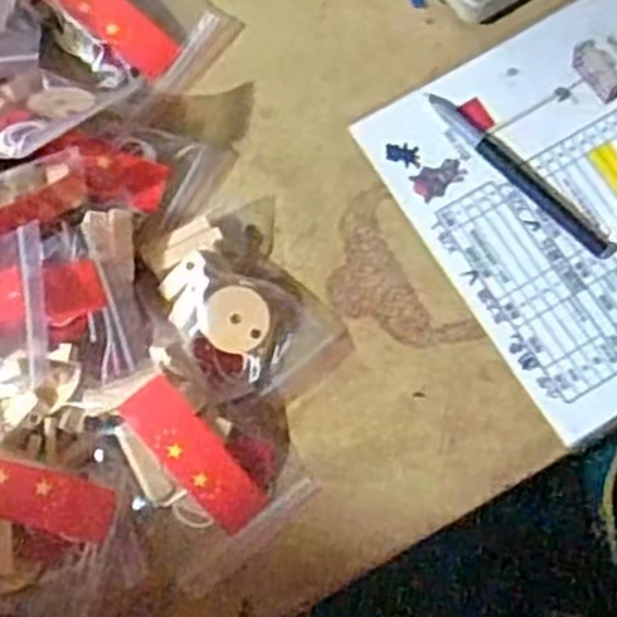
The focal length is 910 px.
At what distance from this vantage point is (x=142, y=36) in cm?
52.5

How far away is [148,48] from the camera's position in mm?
525

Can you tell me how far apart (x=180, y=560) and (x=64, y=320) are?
12.9 cm

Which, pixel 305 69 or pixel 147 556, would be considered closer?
pixel 147 556

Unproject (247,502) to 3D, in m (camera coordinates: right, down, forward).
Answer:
(-0.030, 0.095, 0.447)

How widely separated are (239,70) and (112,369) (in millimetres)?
195

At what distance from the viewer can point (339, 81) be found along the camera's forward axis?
527 millimetres

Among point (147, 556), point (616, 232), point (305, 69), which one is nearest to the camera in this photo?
point (147, 556)

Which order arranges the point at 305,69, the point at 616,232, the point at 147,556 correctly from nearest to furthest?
the point at 147,556, the point at 616,232, the point at 305,69

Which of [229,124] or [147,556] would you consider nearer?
[147,556]

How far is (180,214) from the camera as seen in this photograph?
1.643 feet

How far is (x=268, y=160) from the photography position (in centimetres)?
51.2

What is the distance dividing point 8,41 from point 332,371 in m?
0.240

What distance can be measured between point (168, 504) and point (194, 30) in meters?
0.268

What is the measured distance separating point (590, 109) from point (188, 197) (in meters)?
0.232

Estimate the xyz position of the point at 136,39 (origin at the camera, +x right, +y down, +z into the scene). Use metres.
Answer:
(-0.098, -0.154, 0.523)

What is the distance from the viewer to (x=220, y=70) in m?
0.534

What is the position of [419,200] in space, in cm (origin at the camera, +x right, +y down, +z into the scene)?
(6.1, -5.9, 50.4)

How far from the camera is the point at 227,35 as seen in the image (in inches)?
21.28

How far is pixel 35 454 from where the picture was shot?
446 millimetres

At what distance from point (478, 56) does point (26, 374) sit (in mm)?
306

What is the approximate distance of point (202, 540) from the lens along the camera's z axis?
17.41 inches
